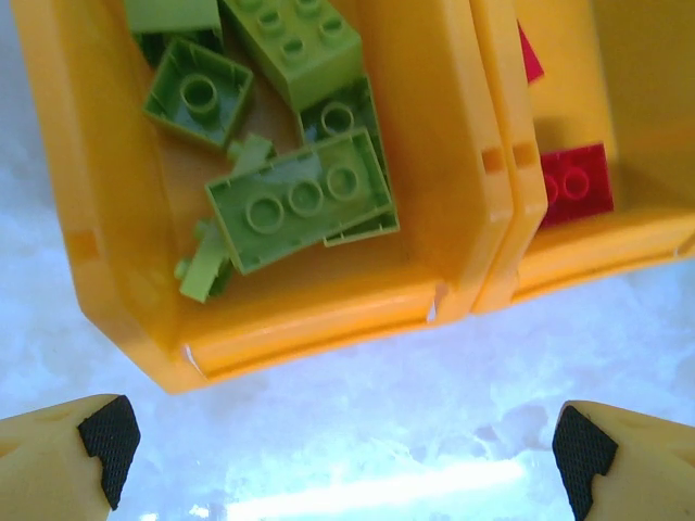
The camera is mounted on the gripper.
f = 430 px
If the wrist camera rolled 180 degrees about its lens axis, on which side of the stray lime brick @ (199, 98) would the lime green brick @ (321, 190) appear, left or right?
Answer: Left
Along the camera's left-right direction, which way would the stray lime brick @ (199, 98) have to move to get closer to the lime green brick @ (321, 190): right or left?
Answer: Right
